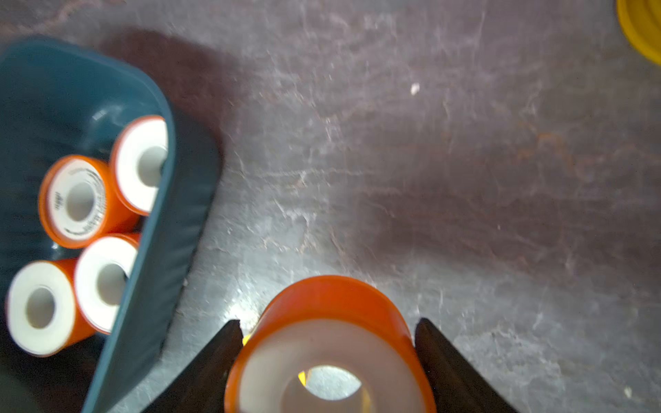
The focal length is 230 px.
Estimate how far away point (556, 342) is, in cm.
15.6
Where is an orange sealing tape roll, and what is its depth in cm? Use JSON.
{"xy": [138, 157], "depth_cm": 18.2}
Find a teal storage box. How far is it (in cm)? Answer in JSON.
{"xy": [72, 95], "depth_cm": 19.1}
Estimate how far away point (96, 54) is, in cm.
14.3
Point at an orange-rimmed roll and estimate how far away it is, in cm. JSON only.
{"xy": [106, 260], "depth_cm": 17.9}
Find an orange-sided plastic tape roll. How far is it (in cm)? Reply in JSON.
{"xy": [83, 211], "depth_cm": 19.2}
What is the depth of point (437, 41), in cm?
17.6
